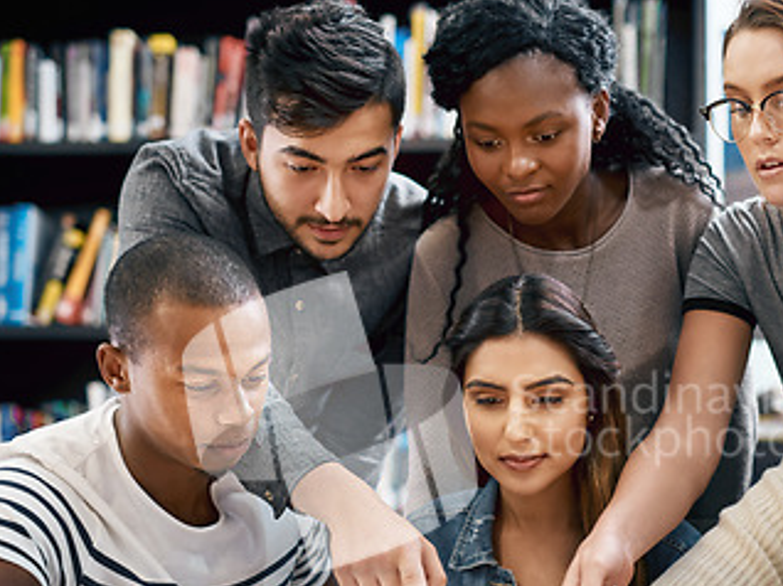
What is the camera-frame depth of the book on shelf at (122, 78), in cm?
280.5
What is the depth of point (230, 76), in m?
2.77
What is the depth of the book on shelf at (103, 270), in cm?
282.8
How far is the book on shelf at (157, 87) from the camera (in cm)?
279.9
